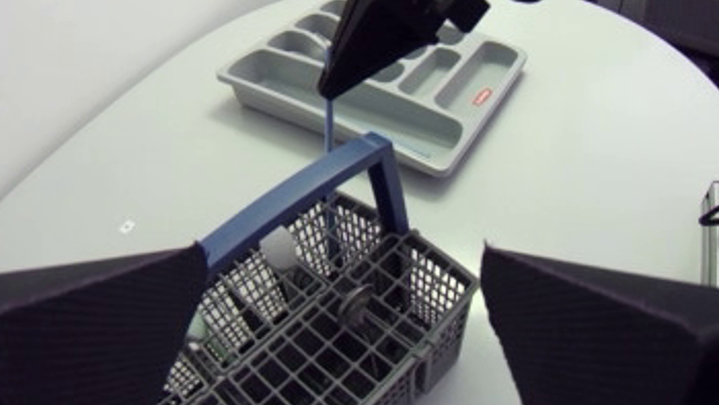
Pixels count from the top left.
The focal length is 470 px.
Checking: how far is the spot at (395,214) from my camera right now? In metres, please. 0.304 m
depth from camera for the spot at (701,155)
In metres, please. 0.487 m
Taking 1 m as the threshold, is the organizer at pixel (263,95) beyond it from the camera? no
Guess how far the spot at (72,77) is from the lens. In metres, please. 0.646 m
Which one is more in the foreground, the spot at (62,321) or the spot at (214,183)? the spot at (62,321)
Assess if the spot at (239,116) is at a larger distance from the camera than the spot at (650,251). yes
